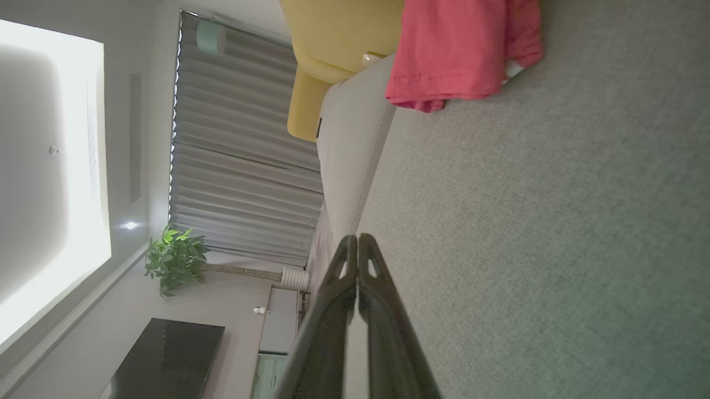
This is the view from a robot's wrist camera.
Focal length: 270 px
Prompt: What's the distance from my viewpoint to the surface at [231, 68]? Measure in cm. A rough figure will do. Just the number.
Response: 334

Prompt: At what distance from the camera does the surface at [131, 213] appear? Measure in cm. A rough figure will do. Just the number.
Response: 352

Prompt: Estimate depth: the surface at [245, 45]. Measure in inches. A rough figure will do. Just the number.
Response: 128

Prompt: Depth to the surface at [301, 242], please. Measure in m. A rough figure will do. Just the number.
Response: 4.41

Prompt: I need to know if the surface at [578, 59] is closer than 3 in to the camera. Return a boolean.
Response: False

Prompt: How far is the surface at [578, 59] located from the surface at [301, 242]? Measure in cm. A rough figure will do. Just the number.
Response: 441

